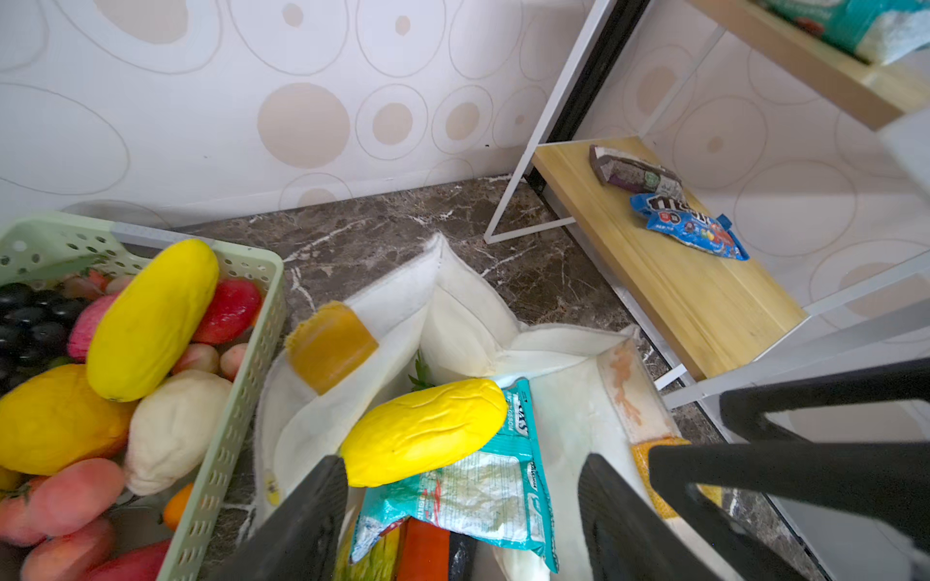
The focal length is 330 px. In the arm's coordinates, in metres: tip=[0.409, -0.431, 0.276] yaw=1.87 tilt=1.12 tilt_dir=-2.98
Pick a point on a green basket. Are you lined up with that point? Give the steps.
Green basket: pixel (226, 402)
Spot straight below the gripper: (395, 516)
Error right in the image ≈ -0.128 m
Error up in the image ≈ 0.067 m
Image right, in the arm's axes = (cos(yaw), sin(yaw)) = (cos(1.87), sin(1.87)) = (-0.295, 0.956)
Image up, in the arm's axes = (-sin(yaw), cos(yaw)) = (-0.956, -0.295)
Move = error right * image right + error up * image up = -0.128 * (-0.295, 0.956) + 0.067 * (-0.956, -0.295) = (-0.026, -0.142) m
New position = tip + move = (0.409, -0.431) + (-0.026, -0.142) = (0.383, -0.573) m
Distance to move = sqrt((-0.026)^2 + (-0.142)^2) = 0.144 m
Lined up (within 0.02 m)? 0.144 >= 0.02, so no
